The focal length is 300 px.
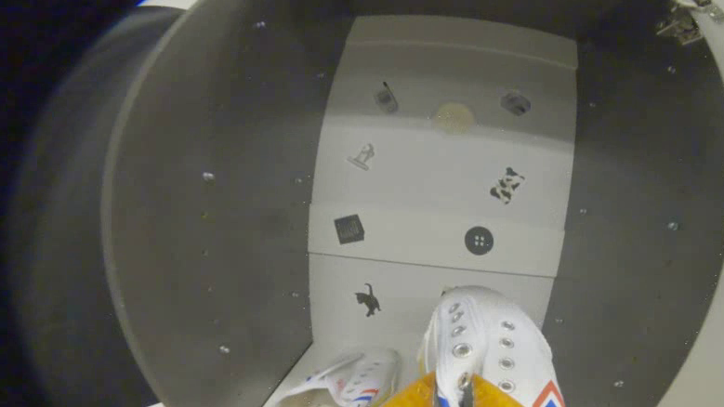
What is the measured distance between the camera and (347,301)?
1.298 feet

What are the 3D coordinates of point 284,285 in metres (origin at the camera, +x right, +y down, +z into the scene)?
(-0.100, 0.110, 0.351)

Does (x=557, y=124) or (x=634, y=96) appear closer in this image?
(x=634, y=96)

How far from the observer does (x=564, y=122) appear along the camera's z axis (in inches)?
13.01

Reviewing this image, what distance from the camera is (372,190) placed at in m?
0.391

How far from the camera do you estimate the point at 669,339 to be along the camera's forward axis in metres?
0.093

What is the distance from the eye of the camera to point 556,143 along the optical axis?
1.093 feet

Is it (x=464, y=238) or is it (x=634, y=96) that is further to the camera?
(x=464, y=238)

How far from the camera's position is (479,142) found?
1.183 ft

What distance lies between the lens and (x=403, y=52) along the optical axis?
389 mm

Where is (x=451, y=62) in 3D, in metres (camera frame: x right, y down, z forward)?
(0.107, -0.238, 0.373)

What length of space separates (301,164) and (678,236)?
0.395 metres

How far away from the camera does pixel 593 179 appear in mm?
265

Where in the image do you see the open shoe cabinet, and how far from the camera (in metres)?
[439, 188], 0.370 metres

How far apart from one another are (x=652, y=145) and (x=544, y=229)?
0.675 ft

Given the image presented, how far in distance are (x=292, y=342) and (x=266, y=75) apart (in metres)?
0.364

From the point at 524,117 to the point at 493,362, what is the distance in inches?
13.99

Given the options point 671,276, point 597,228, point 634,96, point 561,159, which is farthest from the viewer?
point 561,159
